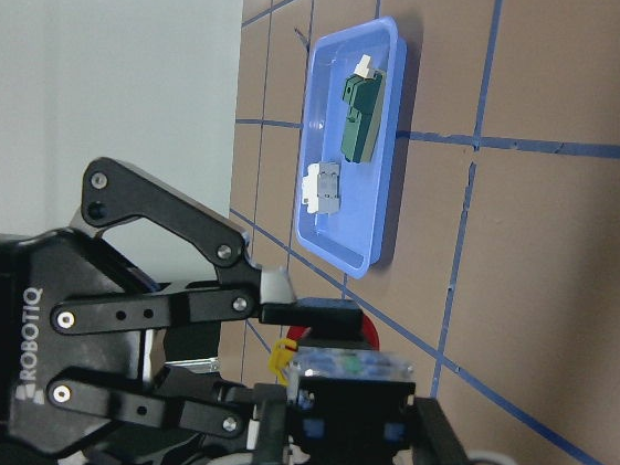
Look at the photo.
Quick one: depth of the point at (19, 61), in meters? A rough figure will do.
1.67 m
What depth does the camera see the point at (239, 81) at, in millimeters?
1338 mm
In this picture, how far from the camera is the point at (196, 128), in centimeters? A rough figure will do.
190 cm
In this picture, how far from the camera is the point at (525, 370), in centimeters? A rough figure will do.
46 cm
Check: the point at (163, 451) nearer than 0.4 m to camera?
yes
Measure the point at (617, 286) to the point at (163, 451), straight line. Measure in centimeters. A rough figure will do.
34 cm
